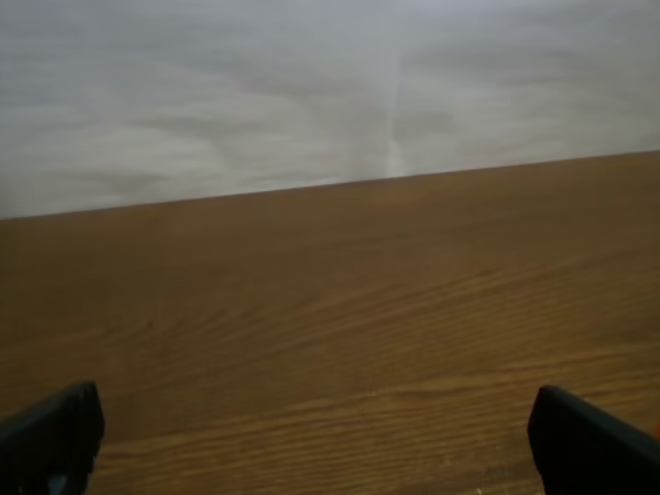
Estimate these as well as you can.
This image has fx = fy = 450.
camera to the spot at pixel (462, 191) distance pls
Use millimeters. 643 mm
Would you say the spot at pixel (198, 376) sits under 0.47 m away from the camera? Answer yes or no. yes
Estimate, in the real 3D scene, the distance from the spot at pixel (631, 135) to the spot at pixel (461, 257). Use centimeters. 50.0 cm
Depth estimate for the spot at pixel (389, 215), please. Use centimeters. 57.6 cm
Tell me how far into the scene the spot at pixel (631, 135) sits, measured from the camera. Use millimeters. 764 mm
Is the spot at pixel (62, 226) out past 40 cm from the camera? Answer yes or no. yes
